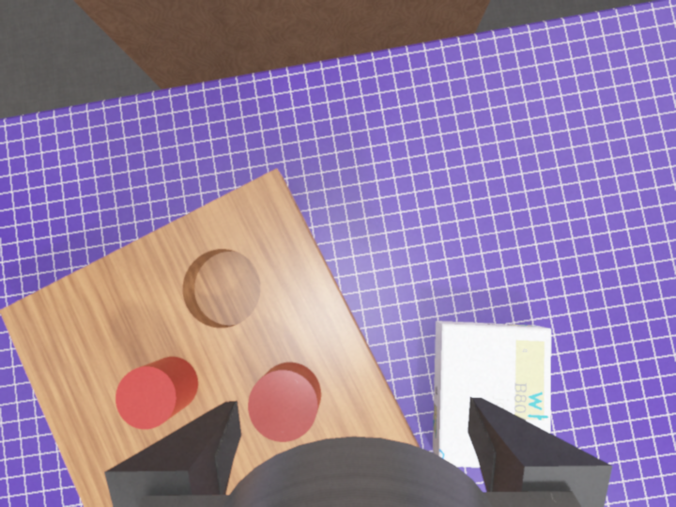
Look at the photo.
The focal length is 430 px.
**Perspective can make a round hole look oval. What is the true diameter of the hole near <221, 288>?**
3.8 cm

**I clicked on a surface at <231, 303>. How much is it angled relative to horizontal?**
0°

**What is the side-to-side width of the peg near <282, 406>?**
2.9 cm

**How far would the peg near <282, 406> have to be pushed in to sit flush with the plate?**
2.0 cm

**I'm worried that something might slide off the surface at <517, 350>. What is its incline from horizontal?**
0°

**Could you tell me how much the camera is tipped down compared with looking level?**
85°

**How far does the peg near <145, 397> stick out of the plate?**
2.5 cm

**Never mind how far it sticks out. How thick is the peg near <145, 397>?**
2.5 cm

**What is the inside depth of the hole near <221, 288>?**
1.5 cm

